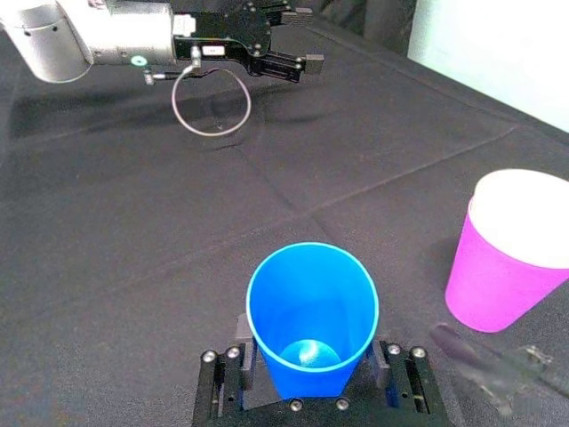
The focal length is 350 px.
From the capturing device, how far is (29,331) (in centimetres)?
23.8

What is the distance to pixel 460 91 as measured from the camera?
1.624ft

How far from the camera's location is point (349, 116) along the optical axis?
0.448 metres

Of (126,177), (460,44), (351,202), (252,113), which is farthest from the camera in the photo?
(460,44)

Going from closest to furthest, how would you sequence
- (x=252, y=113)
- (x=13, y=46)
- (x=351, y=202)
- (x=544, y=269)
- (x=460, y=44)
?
(x=544, y=269) → (x=351, y=202) → (x=252, y=113) → (x=13, y=46) → (x=460, y=44)

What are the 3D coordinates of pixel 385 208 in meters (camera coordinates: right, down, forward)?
(0.090, -0.010, 0.322)

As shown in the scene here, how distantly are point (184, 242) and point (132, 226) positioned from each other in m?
0.054

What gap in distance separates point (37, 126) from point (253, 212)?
331 millimetres

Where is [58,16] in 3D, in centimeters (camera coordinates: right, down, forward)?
(-20.5, -18.1, 31.0)

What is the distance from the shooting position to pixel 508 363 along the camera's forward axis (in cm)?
21.6

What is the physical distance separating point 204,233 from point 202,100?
25.7 cm

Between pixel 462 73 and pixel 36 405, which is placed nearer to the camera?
pixel 36 405

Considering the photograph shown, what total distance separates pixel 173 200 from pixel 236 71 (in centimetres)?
31.2

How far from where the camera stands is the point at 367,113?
0.454 metres

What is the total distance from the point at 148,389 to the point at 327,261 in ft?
0.444

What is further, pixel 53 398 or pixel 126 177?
pixel 126 177

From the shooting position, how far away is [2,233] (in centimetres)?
30.6

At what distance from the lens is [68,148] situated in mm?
405

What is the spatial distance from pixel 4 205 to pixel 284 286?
0.310 metres

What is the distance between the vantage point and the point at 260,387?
0.208 metres

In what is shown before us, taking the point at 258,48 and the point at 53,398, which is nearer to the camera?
the point at 53,398

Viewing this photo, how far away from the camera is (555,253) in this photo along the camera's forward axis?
16.4 centimetres

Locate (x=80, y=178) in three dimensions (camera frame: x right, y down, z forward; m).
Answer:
(-0.217, -0.043, 0.363)
